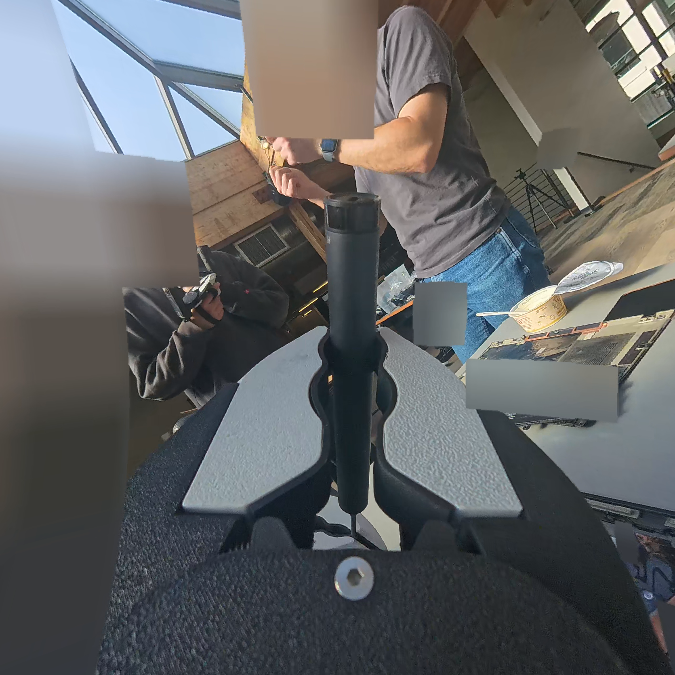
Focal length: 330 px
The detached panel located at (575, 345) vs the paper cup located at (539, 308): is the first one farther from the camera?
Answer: No.
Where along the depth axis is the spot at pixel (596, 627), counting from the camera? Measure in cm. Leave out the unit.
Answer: 4.4
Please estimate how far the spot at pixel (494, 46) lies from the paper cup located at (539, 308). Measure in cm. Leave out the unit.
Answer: 645.4
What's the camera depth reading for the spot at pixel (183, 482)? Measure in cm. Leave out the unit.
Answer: 6.8
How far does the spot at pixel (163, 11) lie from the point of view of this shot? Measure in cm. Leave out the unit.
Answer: 355.8
